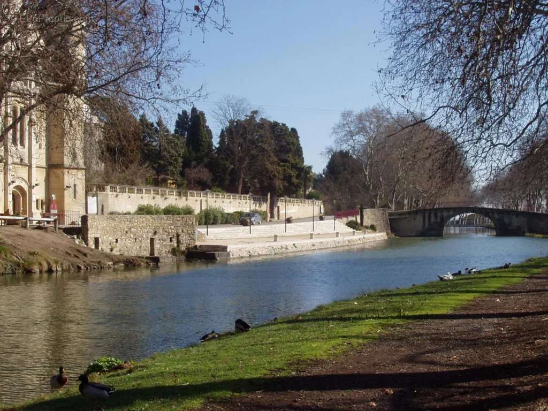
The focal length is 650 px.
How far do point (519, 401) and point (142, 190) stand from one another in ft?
165

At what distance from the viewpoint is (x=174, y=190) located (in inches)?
2346

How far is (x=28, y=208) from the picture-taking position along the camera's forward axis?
4134cm

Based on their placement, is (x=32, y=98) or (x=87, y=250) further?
(x=87, y=250)

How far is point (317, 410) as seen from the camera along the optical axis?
20.3ft

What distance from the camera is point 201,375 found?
26.6ft

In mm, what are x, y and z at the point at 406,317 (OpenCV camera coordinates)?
(2418, 2038, 11773)

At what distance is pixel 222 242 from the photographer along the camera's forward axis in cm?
4681

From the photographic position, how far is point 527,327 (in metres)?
10.0

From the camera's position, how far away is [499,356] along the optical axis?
8.13m

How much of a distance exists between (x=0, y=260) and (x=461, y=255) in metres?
30.3

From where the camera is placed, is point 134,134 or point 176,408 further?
point 134,134

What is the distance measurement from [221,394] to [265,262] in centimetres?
3149

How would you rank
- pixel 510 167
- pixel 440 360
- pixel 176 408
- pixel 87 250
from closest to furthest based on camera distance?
pixel 176 408 < pixel 440 360 < pixel 510 167 < pixel 87 250

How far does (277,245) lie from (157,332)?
102 ft

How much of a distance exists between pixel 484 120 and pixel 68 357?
9201 millimetres

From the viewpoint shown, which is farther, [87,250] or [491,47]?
[87,250]

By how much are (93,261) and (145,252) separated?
20.2 feet

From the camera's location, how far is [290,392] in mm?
6910

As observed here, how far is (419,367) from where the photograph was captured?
25.7 ft

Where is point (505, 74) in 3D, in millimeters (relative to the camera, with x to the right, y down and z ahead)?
(3784, -2139, 10586)

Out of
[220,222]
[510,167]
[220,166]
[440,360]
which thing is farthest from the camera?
[220,166]

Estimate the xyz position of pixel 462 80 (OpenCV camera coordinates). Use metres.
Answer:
(2.88, -1.91, 9.89)
